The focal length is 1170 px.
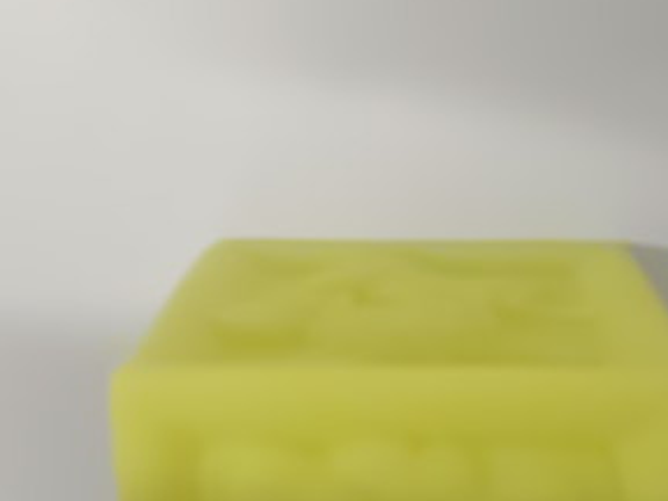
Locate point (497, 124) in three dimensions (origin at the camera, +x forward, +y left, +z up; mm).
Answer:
(150, -21, 16)

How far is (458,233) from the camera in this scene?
0.15 m

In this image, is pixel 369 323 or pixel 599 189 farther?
pixel 599 189

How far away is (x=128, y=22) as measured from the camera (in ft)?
0.49

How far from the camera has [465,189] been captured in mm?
152

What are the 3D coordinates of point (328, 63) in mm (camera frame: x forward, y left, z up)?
(150, 1, 23)

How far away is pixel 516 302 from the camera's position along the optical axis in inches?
5.08

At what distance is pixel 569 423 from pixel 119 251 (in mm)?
74

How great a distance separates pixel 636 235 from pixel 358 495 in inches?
2.45

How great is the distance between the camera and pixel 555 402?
4.16 inches

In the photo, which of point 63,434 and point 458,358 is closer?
point 458,358

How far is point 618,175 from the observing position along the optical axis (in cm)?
15.1

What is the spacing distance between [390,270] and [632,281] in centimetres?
2.9

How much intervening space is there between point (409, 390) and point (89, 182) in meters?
0.07

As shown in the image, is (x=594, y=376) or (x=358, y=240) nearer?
(x=594, y=376)

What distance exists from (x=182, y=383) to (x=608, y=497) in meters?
0.04

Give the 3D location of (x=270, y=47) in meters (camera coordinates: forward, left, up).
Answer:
(0.150, 0.008, 0.025)

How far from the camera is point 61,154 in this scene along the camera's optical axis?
15.5cm

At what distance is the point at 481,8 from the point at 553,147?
2.0 centimetres

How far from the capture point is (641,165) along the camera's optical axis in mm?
150

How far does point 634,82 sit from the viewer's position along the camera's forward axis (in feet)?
0.48
